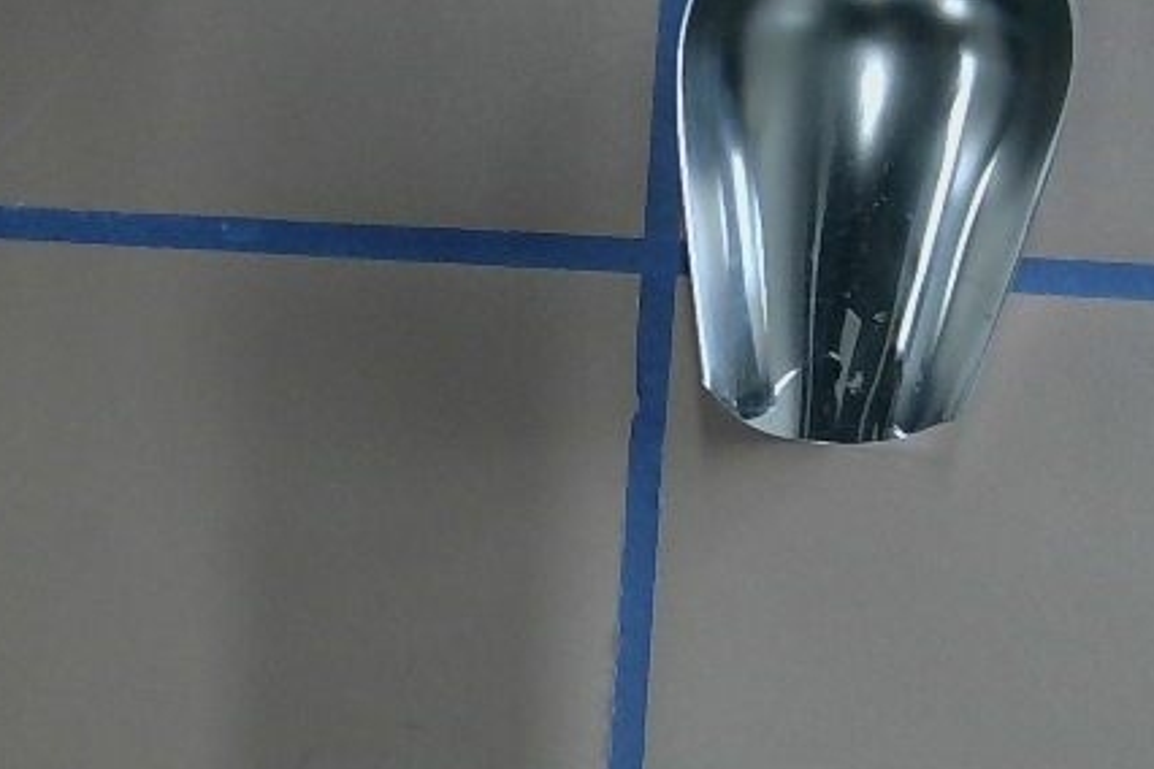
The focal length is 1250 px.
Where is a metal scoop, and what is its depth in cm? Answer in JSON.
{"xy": [881, 180], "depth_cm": 32.1}
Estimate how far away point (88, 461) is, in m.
0.37
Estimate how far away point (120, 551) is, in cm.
36.7
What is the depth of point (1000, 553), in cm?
34.9
